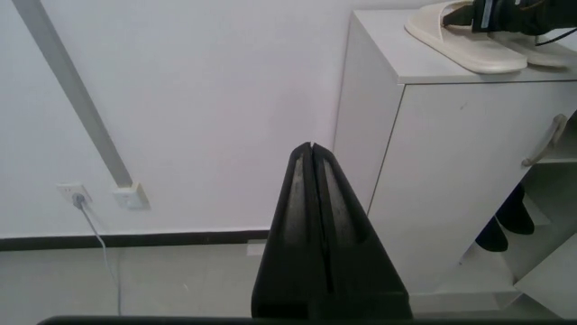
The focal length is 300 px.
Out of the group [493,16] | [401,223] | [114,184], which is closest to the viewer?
[493,16]

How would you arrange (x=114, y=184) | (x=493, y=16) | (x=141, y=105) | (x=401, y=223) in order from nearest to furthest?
(x=493, y=16) → (x=401, y=223) → (x=141, y=105) → (x=114, y=184)

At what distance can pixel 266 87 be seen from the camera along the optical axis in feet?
1.730

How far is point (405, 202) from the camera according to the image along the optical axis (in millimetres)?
400

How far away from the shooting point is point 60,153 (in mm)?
598

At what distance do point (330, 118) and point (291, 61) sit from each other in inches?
5.37

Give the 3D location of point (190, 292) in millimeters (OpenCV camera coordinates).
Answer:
(-246, 321, 741)

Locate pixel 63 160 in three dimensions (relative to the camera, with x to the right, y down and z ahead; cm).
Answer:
(-47.0, -1.1, 61.0)

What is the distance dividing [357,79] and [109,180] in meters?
0.570

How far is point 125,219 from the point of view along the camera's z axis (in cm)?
74.4

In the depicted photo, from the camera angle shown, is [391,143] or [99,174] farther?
[99,174]

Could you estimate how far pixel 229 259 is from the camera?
2.617ft

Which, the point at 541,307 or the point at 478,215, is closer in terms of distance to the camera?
the point at 478,215

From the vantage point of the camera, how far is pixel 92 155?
0.604 m

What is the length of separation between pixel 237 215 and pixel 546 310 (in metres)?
0.842

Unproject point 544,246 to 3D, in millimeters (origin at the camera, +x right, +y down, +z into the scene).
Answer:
(503, 158, 567)

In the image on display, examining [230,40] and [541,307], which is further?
[541,307]

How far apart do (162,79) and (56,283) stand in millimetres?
637

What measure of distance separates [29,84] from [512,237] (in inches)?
39.48

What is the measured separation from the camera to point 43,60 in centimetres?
47.2

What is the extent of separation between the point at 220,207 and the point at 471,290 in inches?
24.16

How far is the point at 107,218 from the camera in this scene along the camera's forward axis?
738mm

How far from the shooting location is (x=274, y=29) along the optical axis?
468mm
